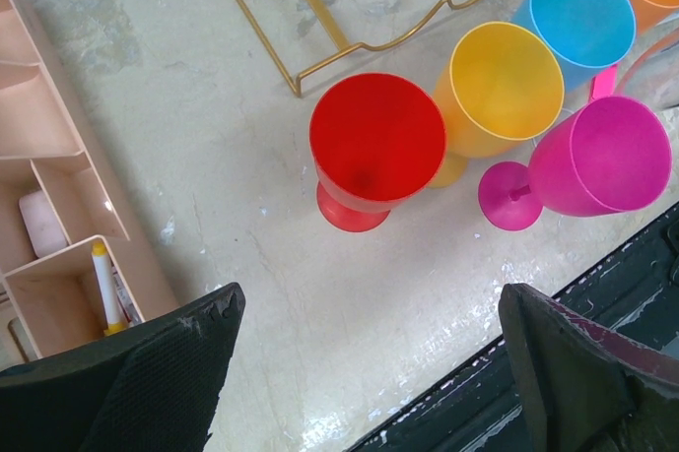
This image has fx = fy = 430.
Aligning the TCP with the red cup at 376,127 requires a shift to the left.
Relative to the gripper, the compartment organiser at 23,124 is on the left.
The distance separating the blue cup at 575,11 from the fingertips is 31 centimeters.
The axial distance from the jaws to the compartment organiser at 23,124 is 20 centimeters.
